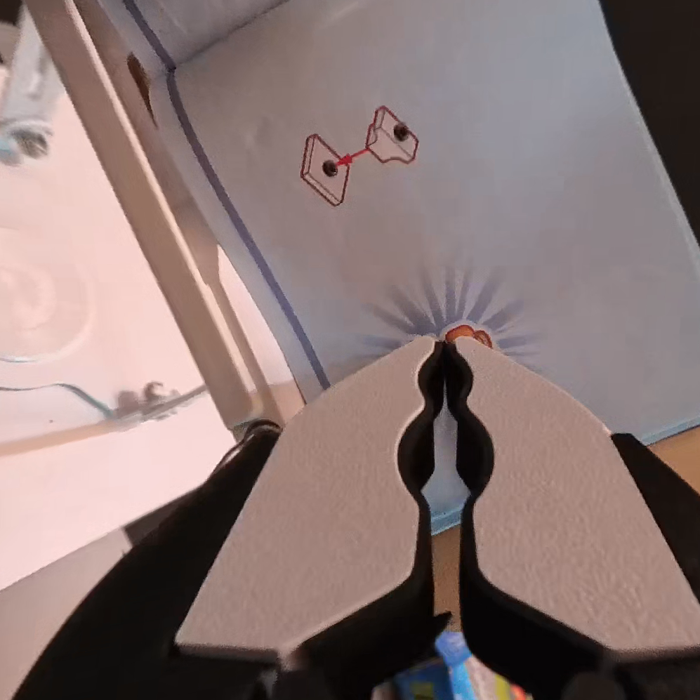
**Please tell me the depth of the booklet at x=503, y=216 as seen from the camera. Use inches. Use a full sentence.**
In camera coordinates, the booklet at x=503, y=216 has a depth of 5 in.

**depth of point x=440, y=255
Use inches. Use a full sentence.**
The photo places point x=440, y=255 at a depth of 5 in.

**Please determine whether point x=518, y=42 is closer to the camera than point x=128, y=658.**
no

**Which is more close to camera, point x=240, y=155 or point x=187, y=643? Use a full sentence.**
Between point x=240, y=155 and point x=187, y=643, the one closer to the camera is point x=187, y=643.

